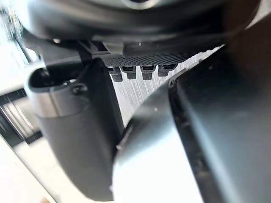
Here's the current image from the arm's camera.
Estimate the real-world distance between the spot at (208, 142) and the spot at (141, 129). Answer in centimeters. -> Somewhere around 3 cm.
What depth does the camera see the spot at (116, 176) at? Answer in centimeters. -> Depth: 6 cm.
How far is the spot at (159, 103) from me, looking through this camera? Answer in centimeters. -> Somewhere near 6 cm.
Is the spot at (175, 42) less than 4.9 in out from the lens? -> Yes
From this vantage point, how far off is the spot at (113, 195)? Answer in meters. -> About 0.07 m from the camera.
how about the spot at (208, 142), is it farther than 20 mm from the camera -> Yes
